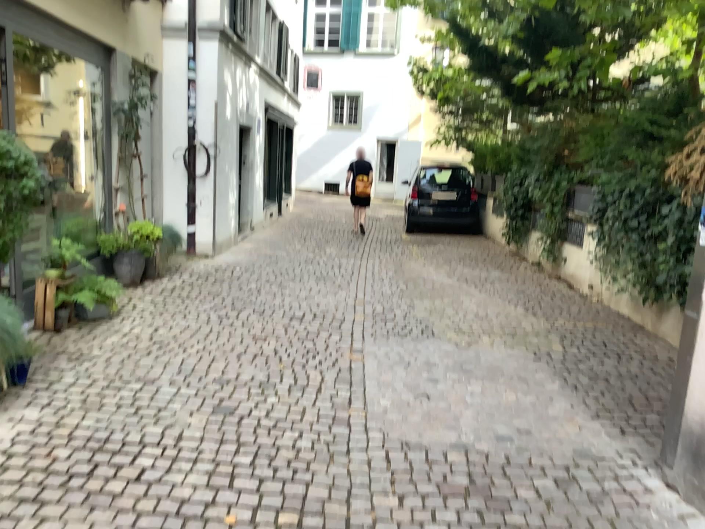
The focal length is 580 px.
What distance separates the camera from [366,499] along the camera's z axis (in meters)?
2.52

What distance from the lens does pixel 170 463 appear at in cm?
268

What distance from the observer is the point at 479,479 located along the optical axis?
273 centimetres

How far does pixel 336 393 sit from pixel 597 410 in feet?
5.28

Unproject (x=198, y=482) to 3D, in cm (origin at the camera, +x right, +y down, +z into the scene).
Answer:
(-65, 95, 255)

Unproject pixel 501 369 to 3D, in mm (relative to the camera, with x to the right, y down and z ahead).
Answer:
(1128, 763, 4266)

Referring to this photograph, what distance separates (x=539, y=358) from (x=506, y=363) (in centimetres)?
36

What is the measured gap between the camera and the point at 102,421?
3020 millimetres

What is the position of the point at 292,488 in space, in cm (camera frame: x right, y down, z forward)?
(-24, 98, 257)

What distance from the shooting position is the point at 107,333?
4.45 m

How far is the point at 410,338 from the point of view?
4.90 m

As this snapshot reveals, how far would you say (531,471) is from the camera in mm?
2828

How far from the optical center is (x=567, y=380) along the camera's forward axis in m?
4.10

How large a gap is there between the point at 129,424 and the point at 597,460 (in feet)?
7.86

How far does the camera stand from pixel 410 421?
10.9 feet

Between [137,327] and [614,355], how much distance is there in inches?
152

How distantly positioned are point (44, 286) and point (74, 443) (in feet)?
6.38
